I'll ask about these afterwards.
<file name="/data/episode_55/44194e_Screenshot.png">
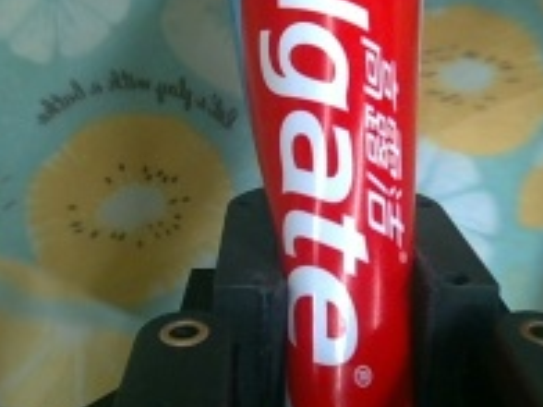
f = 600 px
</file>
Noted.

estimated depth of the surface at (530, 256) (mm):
152
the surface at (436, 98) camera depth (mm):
161
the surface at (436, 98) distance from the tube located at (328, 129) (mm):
94
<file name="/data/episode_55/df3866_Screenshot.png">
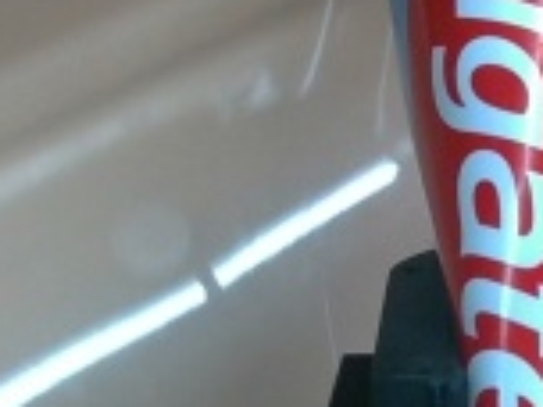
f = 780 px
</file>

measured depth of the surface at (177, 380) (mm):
166
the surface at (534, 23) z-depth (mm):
75
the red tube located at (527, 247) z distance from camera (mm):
74
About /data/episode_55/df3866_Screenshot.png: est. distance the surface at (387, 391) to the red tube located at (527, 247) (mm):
20
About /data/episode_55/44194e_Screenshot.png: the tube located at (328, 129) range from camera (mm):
76
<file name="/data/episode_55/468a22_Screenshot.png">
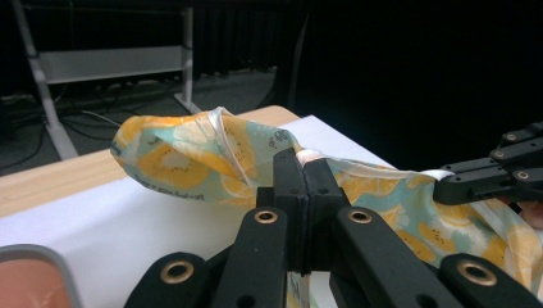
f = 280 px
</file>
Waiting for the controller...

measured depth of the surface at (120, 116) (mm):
1728
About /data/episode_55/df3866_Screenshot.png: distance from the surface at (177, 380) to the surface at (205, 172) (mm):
47
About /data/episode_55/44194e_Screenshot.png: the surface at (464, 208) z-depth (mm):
153
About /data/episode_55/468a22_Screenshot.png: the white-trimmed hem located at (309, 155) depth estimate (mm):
122
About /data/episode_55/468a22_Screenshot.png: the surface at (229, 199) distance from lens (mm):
179
